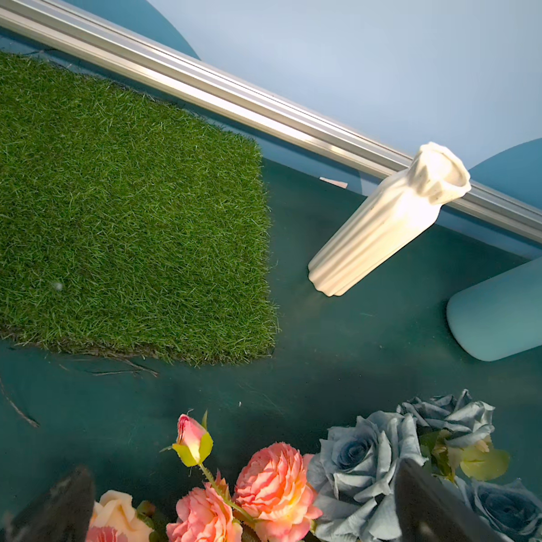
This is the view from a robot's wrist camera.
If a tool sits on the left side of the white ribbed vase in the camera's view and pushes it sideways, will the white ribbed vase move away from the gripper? yes
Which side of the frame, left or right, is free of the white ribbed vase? left
